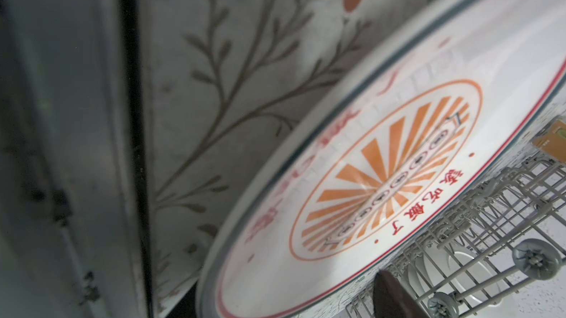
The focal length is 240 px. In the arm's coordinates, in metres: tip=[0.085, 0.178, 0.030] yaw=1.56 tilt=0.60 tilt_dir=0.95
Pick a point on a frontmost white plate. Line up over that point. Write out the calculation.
Frontmost white plate: pixel (424, 113)
Going straight down, the gripper lands at: (287, 267)
Error right in the image ≈ 0.054 m
Error up in the image ≈ 0.053 m
Image right, in the arm's axes = (cos(yaw), sin(yaw)) = (cos(1.56), sin(1.56)) = (0.011, 1.000)
Image up, in the arm's axes = (-sin(yaw), cos(yaw)) = (-1.000, 0.011)
Move = error right · image right + error up · image up = 0.054 · (0.011, 1.000) + 0.053 · (-1.000, 0.011) = (-0.052, 0.055) m
New position = tip + move = (0.085, 0.178) + (-0.052, 0.055) = (0.033, 0.233) m
Length of the move = √((-0.052)² + 0.055²) = 0.076 m
Lined up before moving (within 0.02 m)? 0.076 ≥ 0.02, so no
